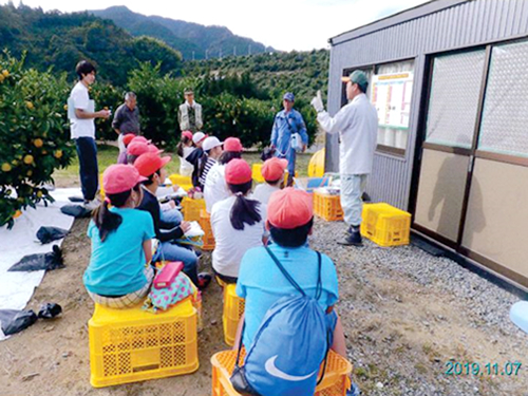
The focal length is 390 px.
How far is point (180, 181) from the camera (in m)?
5.559
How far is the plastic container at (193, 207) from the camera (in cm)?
464.1
